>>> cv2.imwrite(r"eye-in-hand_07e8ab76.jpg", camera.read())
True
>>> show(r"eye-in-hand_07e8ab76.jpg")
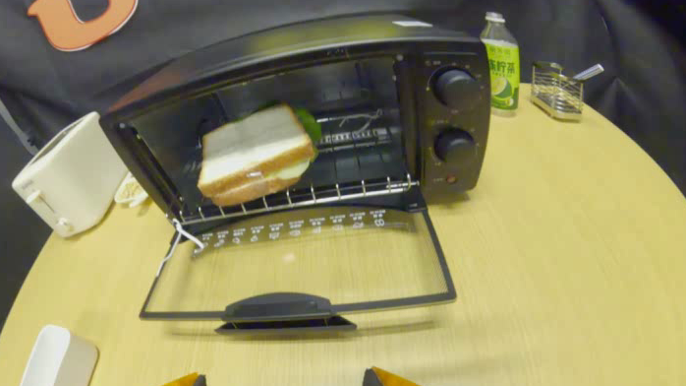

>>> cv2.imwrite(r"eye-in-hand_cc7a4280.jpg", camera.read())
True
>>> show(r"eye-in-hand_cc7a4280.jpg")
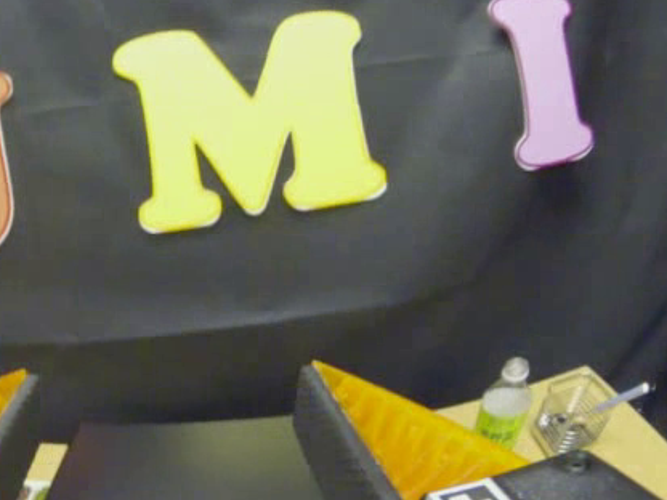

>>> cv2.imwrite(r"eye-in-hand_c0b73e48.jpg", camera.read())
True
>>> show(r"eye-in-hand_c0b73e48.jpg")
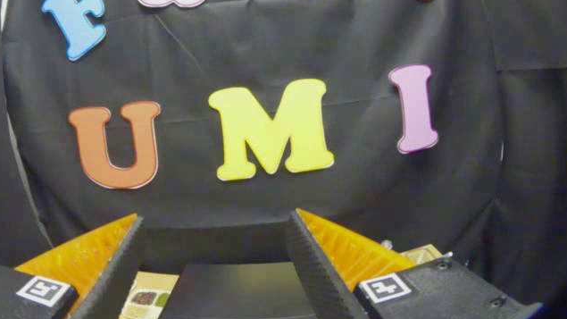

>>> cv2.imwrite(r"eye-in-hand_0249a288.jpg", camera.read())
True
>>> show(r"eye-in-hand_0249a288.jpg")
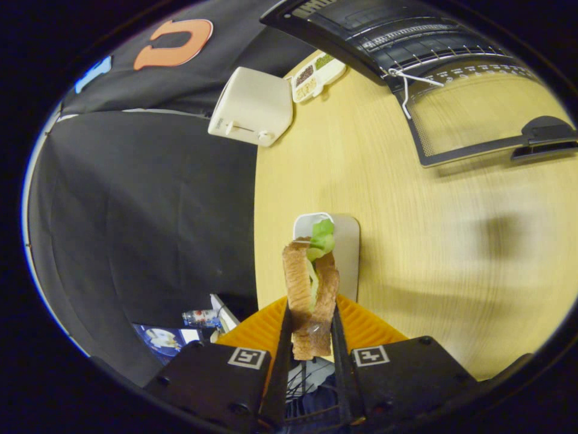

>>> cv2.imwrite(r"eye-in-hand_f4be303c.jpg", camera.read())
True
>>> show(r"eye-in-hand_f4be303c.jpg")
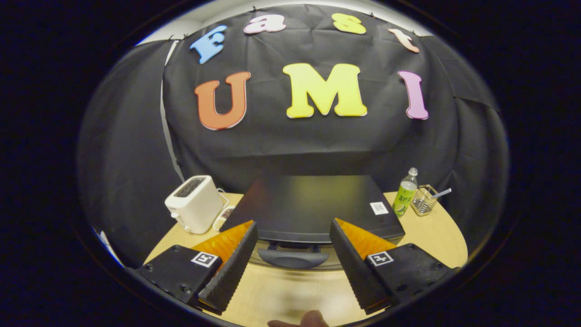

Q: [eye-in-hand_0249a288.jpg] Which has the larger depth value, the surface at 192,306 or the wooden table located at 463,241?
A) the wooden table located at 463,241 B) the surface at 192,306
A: B
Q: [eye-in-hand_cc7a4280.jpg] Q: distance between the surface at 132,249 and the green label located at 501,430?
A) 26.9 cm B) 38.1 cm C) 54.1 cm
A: C
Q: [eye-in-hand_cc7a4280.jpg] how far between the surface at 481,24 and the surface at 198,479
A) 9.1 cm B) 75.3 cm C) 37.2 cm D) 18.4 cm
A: B
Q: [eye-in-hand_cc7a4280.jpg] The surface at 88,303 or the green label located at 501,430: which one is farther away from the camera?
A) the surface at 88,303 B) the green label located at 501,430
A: A
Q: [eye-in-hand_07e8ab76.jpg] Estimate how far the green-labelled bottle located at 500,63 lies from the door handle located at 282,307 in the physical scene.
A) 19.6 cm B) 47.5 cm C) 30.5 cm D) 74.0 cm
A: B
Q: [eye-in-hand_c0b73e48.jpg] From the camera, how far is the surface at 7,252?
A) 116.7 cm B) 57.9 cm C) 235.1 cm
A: B
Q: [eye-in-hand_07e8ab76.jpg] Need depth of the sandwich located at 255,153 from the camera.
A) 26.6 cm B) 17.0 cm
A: A
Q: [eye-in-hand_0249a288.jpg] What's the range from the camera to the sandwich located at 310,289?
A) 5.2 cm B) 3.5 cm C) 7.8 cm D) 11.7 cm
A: D
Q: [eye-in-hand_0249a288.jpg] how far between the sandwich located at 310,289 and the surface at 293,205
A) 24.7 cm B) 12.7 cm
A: A
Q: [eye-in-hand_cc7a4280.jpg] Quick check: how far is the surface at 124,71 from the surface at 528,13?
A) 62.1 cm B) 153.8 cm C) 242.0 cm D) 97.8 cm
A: A
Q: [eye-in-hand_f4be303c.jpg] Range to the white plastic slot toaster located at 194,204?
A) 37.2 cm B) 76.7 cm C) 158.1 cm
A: A
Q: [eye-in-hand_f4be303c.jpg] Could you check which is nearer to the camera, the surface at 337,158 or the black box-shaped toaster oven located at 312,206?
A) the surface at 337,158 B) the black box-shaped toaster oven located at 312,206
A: B
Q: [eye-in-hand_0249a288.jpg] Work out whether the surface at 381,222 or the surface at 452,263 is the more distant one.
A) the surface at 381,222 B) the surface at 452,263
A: A
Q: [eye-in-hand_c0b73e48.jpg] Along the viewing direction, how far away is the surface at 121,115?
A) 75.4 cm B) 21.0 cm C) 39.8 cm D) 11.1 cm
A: A
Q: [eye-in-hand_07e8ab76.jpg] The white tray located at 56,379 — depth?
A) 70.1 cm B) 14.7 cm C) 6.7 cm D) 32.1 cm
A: B
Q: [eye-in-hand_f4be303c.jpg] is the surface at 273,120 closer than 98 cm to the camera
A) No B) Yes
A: B
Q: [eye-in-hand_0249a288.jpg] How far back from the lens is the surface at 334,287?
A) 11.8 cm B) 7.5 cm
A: A
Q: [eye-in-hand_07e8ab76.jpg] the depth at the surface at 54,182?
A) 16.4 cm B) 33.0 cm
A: B
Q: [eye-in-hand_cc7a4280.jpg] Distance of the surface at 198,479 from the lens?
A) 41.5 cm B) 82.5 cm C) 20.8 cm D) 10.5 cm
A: A
